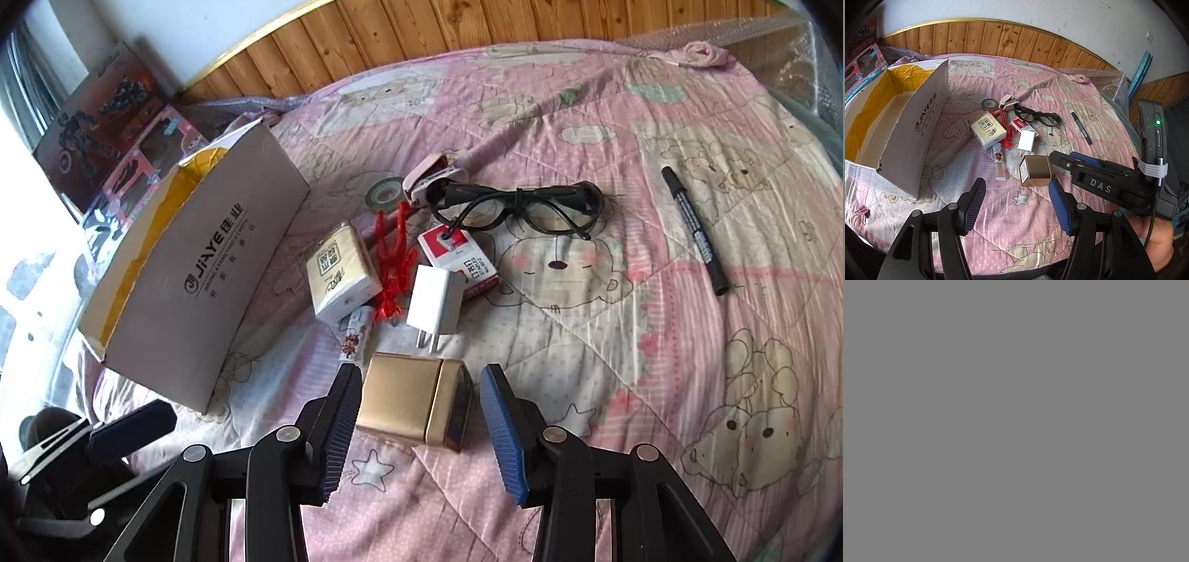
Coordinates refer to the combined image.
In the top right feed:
The distance from the camera to point (1111,157) is 0.367 metres.
Point (1052,65) appears at a camera distance of 0.657 metres.
The tape roll at pixel (989,103) and point (1111,157) are 0.431 metres apart.
